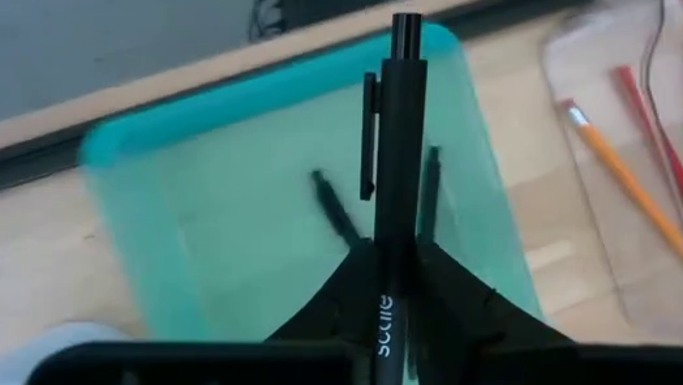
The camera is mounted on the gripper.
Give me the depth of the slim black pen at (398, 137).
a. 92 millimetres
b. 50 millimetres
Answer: a.
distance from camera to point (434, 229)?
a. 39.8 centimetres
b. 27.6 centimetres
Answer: b.
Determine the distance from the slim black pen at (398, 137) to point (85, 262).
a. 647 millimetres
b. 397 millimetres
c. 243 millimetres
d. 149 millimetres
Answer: c.
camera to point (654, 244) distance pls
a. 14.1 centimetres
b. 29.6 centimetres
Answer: b.
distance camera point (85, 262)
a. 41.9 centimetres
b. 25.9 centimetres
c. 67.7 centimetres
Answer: b.
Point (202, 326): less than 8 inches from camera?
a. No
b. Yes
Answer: a.
